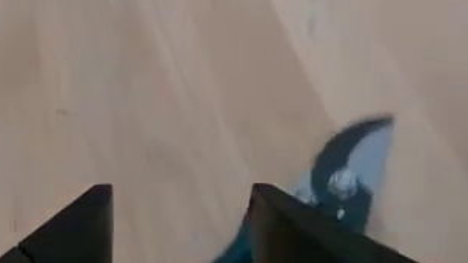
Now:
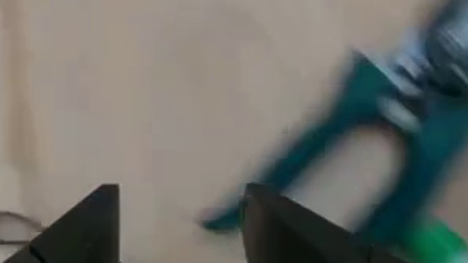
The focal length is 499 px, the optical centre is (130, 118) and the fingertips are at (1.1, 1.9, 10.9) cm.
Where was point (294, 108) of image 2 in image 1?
[209, 242]
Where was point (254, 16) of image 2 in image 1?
[176, 154]
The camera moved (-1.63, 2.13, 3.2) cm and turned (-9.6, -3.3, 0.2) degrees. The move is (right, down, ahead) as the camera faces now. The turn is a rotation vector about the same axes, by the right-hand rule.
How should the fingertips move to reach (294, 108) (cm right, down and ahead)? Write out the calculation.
In image 1: (209, 242)
Lens distortion: small
Corrected for the turn = (209, 242) rotated by (9.6, 3.3, -0.2) degrees = (237, 157)
Parallax in x = 237 - 294 = -57 px
Pixels from centre = 237 - 130 = 107 px
Depth = (focal length * move right - pixels from centre * move ahead) / parallax = (499 * (-1.63) - 107 * 3.2) / (-57) = (-813.37 - 342.4) / (-57) = -1155.77 / (-57) = 20.3 cm
Right of the camera = (x - centre x) * depth / focal length = (294 - 130) * 20.3 / 499 = 6.7 cm
Down from the camera = (y - centre y) * depth / focal length = (108 - 118) * 20.3 / 499 = -0.4 cm
From the fingertips = (right, down, depth) - fingertips = (6.7, -0.4, 20.3) - (1.1, 1.9, 10.9) = (5.6, -2.3, 9.4) cm
Between the fingers? no
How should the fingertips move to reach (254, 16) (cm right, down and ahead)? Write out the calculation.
In image 1: (176, 154)
Lens distortion: small
Corrected for the turn = (176, 154) rotated by (9.6, 3.3, -0.2) degrees = (205, 70)
Parallax in y = 70 - 16 = 54 px
Pixels from centre = 70 - 118 = -48 px
Depth = (focal length * move down - pixels from centre * move ahead) / parallax = (499 * 2.13 - (-48) * 3.2) / 54 = (1062.87 - (-153.6)) / 54 = 1216.47 / 54 = 22.5 cm
Right of the camera = (x - centre x) * depth / focal length = (254 - 130) * 22.5 / 499 = 5.6 cm
Down from the camera = (y - centre y) * depth / focal length = (16 - 118) * 22.5 / 499 = -4.6 cm
From the fingertips = (right, down, depth) - fingertips = (5.6, -4.6, 22.5) - (1.1, 1.9, 10.9) = (4.5, -6.5, 11.6) cm
Between the fingers? no
